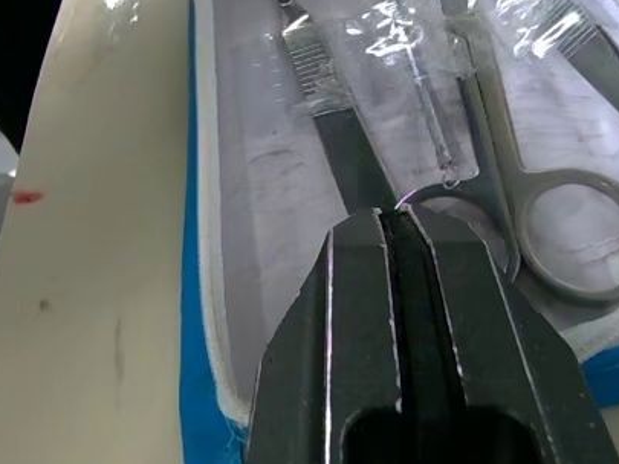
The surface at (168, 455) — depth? 0.094 m.
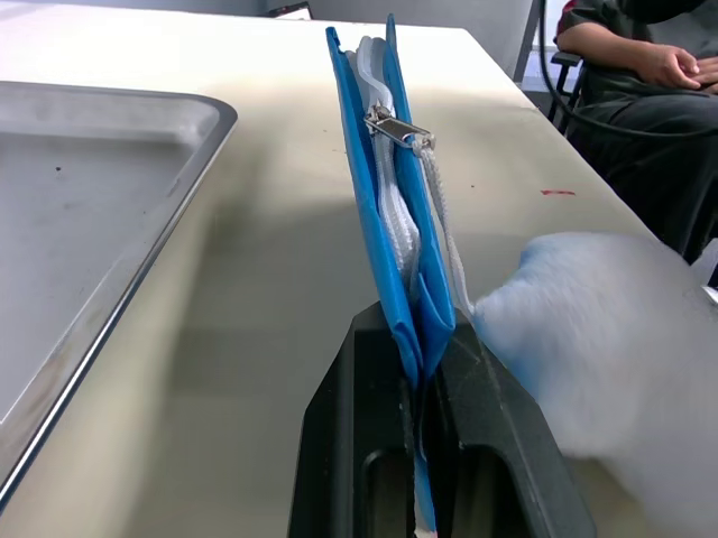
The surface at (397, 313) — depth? 0.071 m.
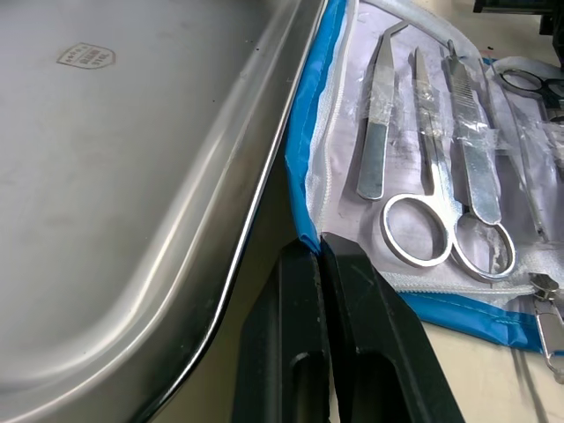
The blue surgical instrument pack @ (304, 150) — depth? 0.101 m.
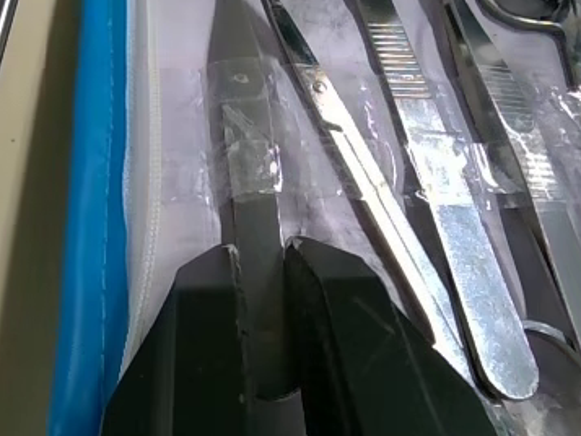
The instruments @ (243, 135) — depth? 0.125 m.
